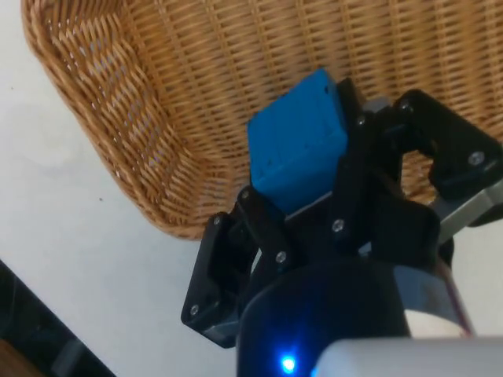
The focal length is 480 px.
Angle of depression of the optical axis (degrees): 52
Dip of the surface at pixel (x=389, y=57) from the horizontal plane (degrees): 2
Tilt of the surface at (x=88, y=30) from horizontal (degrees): 73
